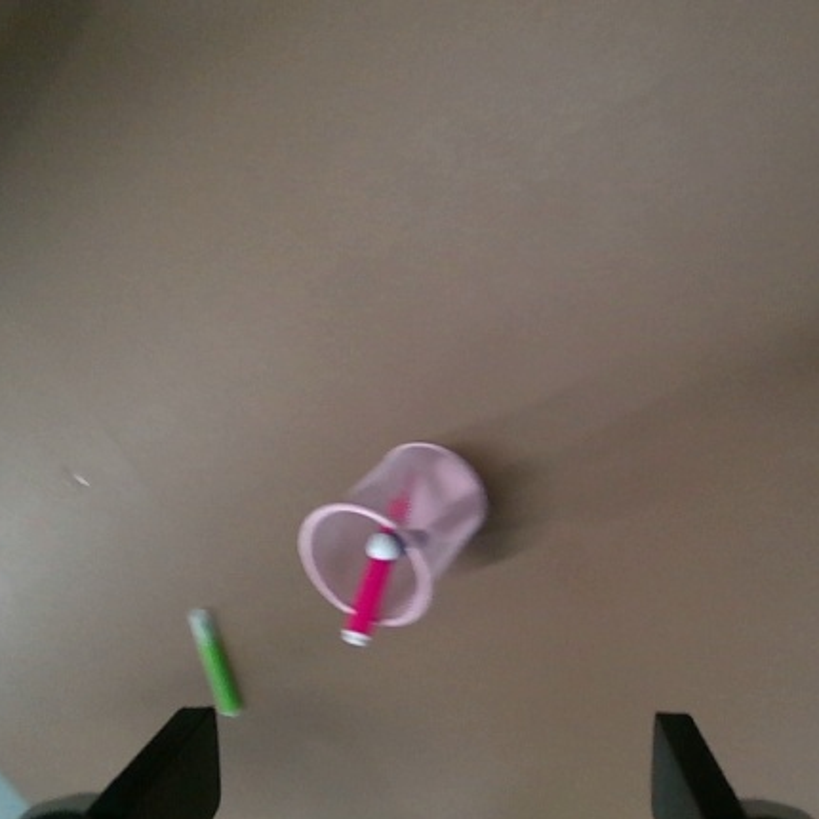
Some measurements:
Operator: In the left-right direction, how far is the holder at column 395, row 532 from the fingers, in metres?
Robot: Estimate: 0.046 m to the left.
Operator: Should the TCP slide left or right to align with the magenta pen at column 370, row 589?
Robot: Left, as far as I can tell.
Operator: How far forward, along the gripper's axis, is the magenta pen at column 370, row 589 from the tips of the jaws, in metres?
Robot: That'd be 0.299 m.
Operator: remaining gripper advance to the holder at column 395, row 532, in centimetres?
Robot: Roughly 28.5 cm.
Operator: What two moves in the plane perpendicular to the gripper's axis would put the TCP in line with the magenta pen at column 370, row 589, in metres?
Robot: Shift 0.064 m to the left and 0.057 m down.
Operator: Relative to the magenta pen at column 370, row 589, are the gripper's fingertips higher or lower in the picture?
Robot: In the picture, the gripper's fingertips appear lower than the magenta pen at column 370, row 589.
